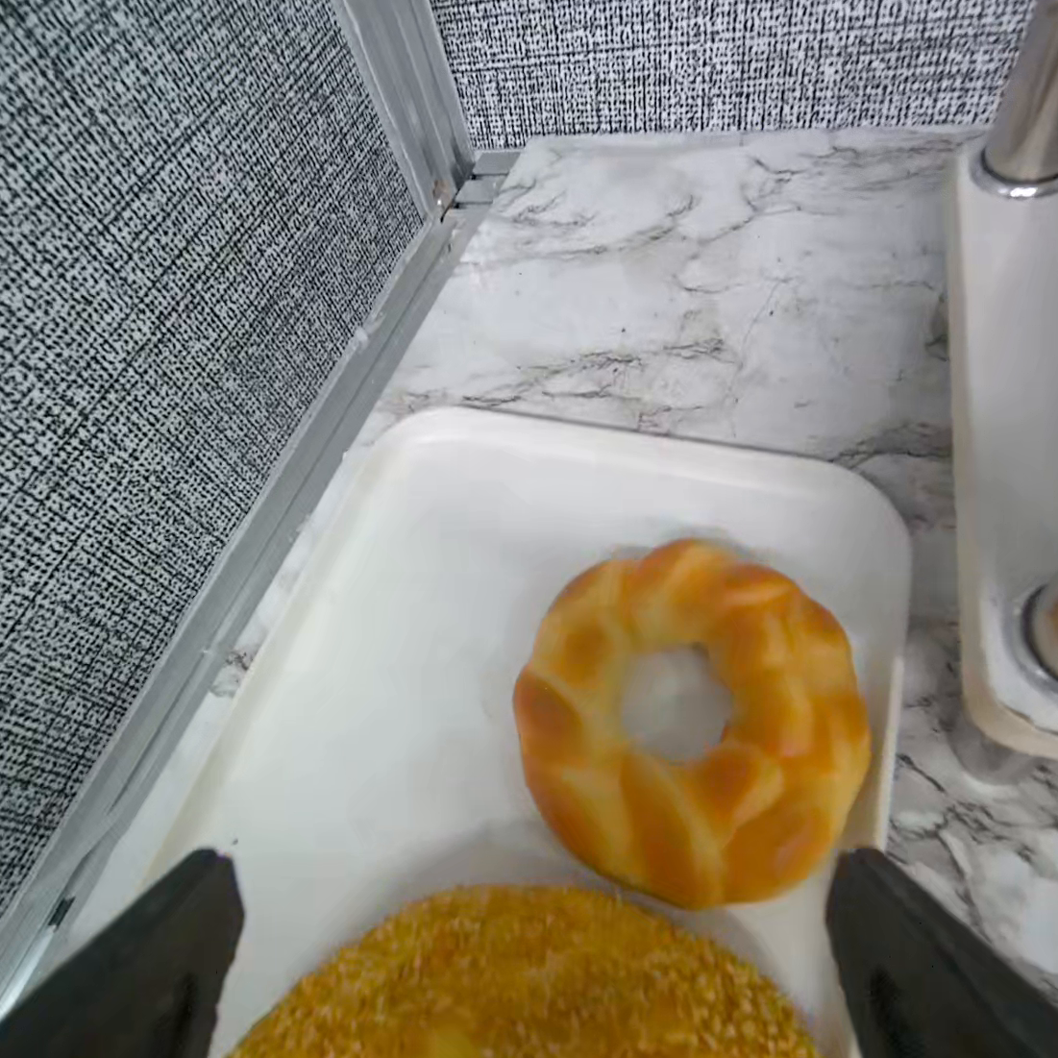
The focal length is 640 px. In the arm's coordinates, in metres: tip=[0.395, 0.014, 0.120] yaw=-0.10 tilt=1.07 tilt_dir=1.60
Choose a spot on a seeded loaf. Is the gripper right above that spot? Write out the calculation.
Seeded loaf: at (514, 986)
Spot straight below the gripper: (591, 915)
Offset right in the image ≈ -0.017 m
Offset up in the image ≈ -0.013 m
Image right, in the arm's axes = (cos(yaw), sin(yaw)) = (cos(-0.10), sin(-0.10)) = (0.995, -0.100)
Image up, in the arm's axes = (-sin(yaw), cos(yaw)) = (0.100, 0.995)
Move = offset right × image right + offset up × image up = -0.017 × (0.995, -0.100) + (-0.013) × (0.100, 0.995) = (-0.018, -0.011) m
Goal = tip + move = (0.395, 0.014) + (-0.018, -0.011) = (0.377, 0.003) m
Length of the move = √((-0.018)² + (-0.011)²) = 0.021 m
Lined up (within 0.02 m)? 0.021 ≥ 0.02, so no
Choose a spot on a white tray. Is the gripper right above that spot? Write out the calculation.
White tray: at (377, 626)
Spot straight below the gripper: (591, 915)
Offset right in the image ≈ -0.085 m
Offset up in the image ≈ 0.097 m
Image right, in the arm's axes = (cos(yaw), sin(yaw)) = (cos(-0.10), sin(-0.10)) = (0.995, -0.100)
Image up, in the arm's axes = (-sin(yaw), cos(yaw)) = (0.100, 0.995)
Move = offset right × image right + offset up × image up = -0.085 × (0.995, -0.100) + 0.097 × (0.100, 0.995) = (-0.075, 0.105) m
Goal = tip + move = (0.395, 0.014) + (-0.075, 0.105) = (0.320, 0.119) m
Length of the move = √((-0.075)² + 0.105²) = 0.129 m
Lined up (within 0.02 m)? 0.129 ≥ 0.02, so no
